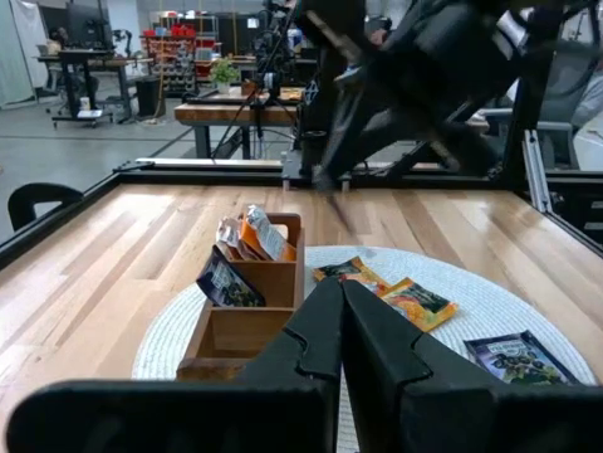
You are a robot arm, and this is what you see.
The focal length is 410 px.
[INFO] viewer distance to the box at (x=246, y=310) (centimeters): 31.1
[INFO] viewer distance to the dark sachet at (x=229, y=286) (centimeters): 34.6
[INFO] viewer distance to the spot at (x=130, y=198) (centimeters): 69.9
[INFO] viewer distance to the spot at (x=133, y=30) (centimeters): 410.1
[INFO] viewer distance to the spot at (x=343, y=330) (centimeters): 8.1
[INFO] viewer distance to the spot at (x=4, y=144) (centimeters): 376.2
